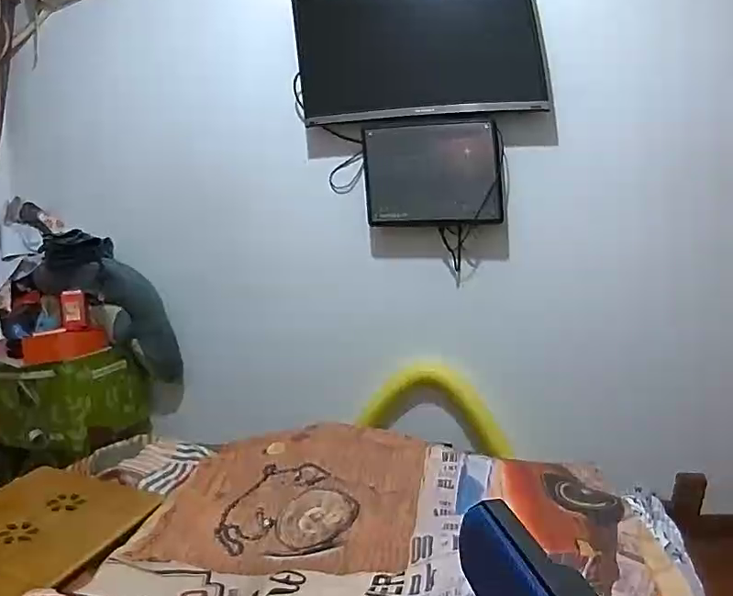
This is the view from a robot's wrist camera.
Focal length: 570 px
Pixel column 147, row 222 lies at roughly 192 centimeters from the camera.
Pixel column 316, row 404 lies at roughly 185 centimeters from the camera.
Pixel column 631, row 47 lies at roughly 147 centimeters from the camera.
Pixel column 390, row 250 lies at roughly 174 centimeters from the camera.
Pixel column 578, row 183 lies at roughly 158 centimeters from the camera.
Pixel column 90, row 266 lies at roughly 171 centimeters from the camera.
